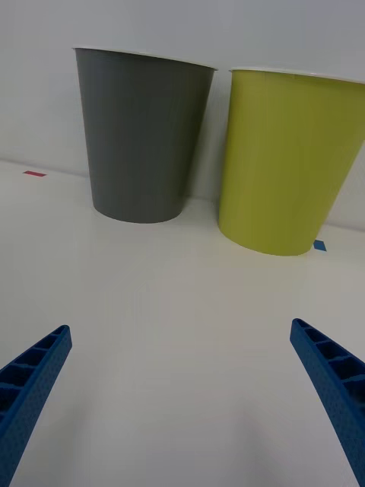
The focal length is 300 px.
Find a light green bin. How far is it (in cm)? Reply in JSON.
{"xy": [289, 163], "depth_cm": 36.5}
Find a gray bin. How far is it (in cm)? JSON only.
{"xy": [144, 138], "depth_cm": 40.2}
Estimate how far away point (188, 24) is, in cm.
46.8
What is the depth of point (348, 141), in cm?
34.9
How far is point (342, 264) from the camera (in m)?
0.44
